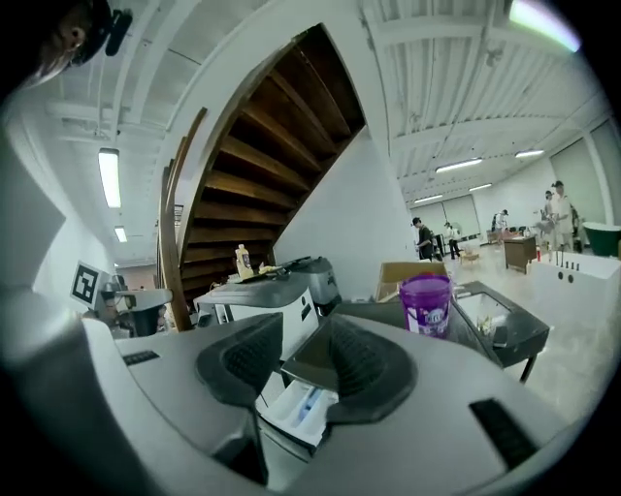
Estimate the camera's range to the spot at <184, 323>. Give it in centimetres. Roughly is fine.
It's roughly 108 cm from the lens.
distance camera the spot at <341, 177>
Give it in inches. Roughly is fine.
I'd say 64 in.
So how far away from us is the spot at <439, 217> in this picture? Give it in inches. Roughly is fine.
The spot at <439, 217> sits about 152 in away.
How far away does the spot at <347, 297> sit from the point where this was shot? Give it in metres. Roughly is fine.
1.69 m.
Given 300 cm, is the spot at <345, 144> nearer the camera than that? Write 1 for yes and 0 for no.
1
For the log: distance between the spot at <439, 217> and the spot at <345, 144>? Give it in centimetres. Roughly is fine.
About 452 cm.
